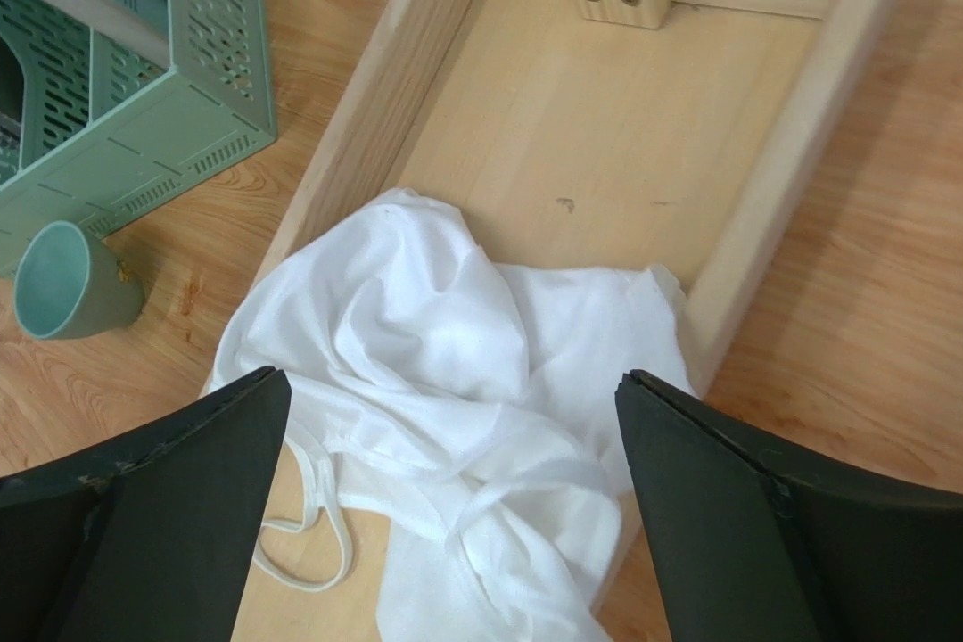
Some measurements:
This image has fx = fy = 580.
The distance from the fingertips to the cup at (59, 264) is 437 millimeters.
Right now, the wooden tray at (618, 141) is 204 millimeters from the gripper tips.
